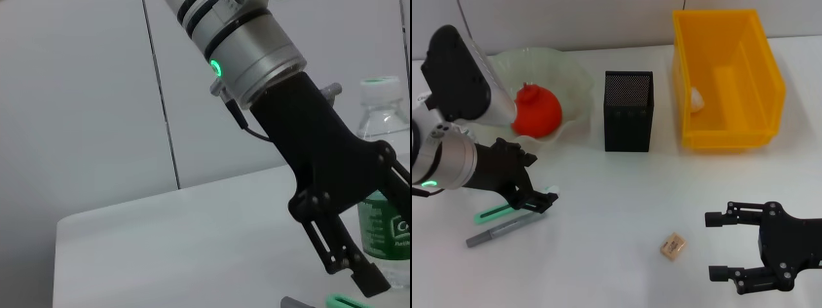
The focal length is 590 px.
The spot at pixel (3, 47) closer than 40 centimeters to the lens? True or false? False
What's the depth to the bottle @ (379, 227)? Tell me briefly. Along the camera's viewing axis, the bottle @ (379, 227) is 49.8 centimeters out.
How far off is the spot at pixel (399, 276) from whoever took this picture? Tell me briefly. In this image, the depth of the spot at pixel (399, 276) is roughly 50.1 centimeters.
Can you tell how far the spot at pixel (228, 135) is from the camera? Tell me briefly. The spot at pixel (228, 135) is at a depth of 92.7 centimeters.
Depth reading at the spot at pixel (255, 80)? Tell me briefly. The range from the camera to the spot at pixel (255, 80) is 41.0 centimeters.
